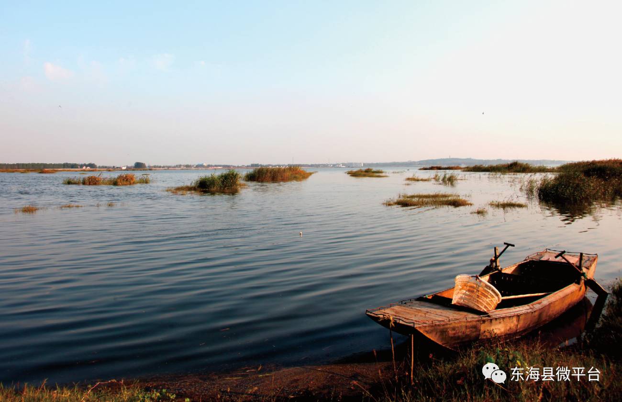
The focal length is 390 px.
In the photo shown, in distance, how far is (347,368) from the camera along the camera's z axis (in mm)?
6418

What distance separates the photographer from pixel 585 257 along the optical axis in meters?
11.0

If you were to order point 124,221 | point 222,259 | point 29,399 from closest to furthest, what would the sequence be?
point 29,399
point 222,259
point 124,221

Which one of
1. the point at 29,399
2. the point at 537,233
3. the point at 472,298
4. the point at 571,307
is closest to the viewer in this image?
the point at 29,399

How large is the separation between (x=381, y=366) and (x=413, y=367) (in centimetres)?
52

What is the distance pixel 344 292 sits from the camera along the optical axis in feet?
34.0

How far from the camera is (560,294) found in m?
8.25

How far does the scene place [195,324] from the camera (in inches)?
323

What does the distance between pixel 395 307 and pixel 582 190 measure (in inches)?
1267

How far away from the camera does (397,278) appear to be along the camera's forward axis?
11578mm

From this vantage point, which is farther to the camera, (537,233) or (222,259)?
(537,233)

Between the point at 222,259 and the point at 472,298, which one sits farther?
the point at 222,259

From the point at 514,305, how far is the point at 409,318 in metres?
3.72

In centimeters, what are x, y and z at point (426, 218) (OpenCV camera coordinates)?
(688, 107, 2334)

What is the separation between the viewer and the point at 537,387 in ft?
16.2

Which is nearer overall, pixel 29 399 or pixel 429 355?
pixel 29 399

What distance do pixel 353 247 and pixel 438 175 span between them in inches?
2546

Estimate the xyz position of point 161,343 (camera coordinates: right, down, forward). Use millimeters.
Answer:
(-2805, 2670, 7324)

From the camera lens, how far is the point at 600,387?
477cm

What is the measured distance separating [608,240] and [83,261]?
2150 centimetres

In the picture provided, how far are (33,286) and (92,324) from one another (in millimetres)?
4093

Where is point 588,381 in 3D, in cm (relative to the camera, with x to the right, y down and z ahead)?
(349, 227, 491)

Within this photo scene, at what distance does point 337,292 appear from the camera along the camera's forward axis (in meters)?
10.3
